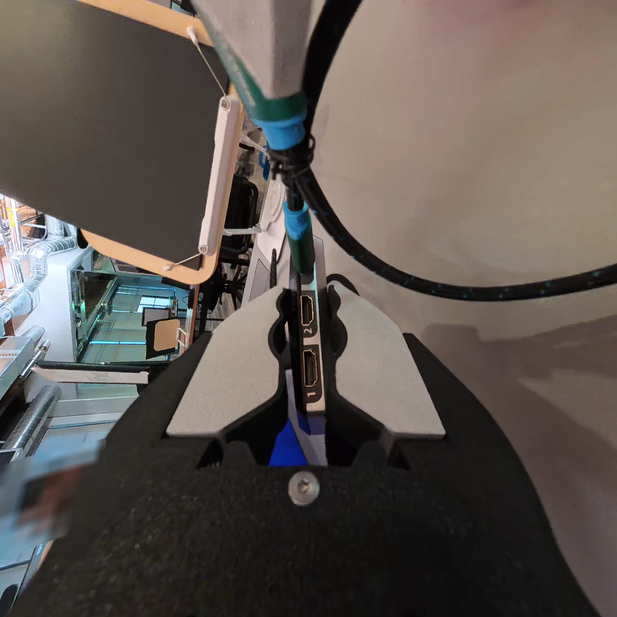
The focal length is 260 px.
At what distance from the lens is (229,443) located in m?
0.06

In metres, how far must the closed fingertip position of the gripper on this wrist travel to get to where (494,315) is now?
0.11

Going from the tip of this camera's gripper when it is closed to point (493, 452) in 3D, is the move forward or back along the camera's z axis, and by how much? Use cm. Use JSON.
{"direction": "back", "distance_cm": 8.5}

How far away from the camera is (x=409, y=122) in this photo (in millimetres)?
226

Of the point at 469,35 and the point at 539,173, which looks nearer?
the point at 539,173

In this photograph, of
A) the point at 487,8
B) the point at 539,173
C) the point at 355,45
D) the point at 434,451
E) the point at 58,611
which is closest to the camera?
the point at 58,611

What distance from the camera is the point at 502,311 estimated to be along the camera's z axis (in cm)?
15.0

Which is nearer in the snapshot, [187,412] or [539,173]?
[187,412]

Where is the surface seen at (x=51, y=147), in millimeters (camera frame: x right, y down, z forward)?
(-397, -249, 399)

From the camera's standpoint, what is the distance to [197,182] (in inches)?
14.62

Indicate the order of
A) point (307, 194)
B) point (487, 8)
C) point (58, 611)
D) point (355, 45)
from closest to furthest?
1. point (58, 611)
2. point (307, 194)
3. point (487, 8)
4. point (355, 45)

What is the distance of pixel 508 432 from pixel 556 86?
0.19 metres

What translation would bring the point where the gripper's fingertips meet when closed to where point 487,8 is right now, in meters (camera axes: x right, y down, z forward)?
(0.121, -0.192, 0.031)

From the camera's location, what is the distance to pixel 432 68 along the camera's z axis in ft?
0.69

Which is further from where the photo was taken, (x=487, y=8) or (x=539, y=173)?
(x=487, y=8)

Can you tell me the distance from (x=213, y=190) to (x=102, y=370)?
0.86m

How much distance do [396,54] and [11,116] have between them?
568 mm

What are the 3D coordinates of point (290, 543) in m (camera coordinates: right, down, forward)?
(-0.003, 0.038, 0.042)

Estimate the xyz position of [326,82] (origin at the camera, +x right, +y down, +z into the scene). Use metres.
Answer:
(0.027, -0.325, 0.373)

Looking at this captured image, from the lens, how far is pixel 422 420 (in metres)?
0.07

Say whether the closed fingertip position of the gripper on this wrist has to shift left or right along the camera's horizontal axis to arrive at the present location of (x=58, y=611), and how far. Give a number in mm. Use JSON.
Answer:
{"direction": "left", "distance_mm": 34}

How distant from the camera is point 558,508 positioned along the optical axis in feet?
0.40

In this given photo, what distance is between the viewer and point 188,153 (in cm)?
36.0

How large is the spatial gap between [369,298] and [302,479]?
215mm

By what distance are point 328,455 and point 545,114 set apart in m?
0.30

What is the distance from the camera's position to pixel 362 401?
69 millimetres

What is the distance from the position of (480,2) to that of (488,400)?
0.27 metres
